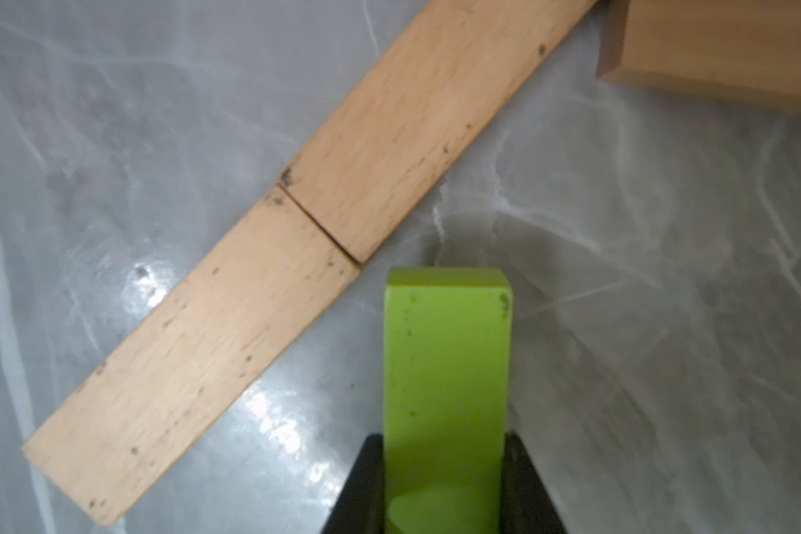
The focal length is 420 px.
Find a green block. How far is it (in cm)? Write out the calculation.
Position in the image: (450, 306)
Opposite edges: (384, 430), (504, 431)
Span in pixels = √((504 - 384)² + (431 - 430)²) = 120 px
Physical span ≈ 2.4 cm
Distance from the camera = focal length · physical span / span in pixels = 420 · 2.4 / 120 = 8.4 cm
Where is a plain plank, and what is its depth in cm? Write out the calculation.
Position in the image: (277, 271)
Opposite edges: (61, 489), (318, 228)
Span in pixels = √((318 - 61)² + (489 - 228)²) = 366 px
Physical span ≈ 7.5 cm
Distance from the camera = focal length · physical span / span in pixels = 420 · 7.5 / 366 = 8.6 cm
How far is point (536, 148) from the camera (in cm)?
10.1
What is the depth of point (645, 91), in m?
0.102
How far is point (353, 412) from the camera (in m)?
0.104
